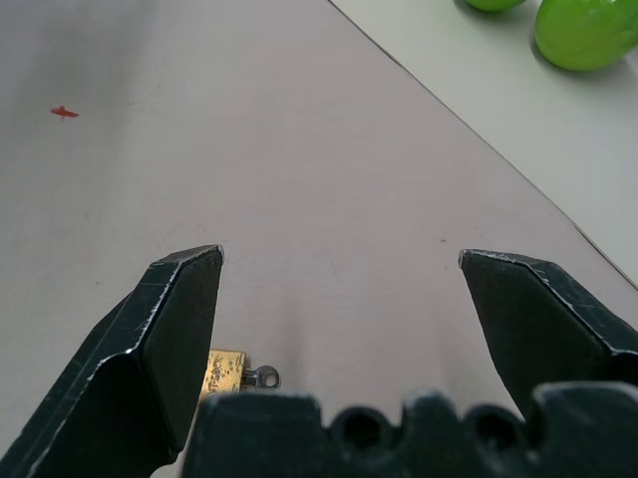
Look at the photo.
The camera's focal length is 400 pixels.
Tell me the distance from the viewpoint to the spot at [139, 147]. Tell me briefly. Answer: The z-distance from the camera to the spot at [139, 147] is 8.0 in.
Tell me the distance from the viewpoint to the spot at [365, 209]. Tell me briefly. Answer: The z-distance from the camera to the spot at [365, 209] is 8.1 in.
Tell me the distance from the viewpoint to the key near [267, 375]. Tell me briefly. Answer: The z-distance from the camera to the key near [267, 375] is 6.2 in.
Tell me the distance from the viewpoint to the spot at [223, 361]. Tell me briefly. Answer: The z-distance from the camera to the spot at [223, 361] is 6.0 in.
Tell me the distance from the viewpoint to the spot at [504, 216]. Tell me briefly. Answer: The z-distance from the camera to the spot at [504, 216] is 8.6 in.
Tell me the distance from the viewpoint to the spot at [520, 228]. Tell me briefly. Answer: The z-distance from the camera to the spot at [520, 228] is 8.5 in.
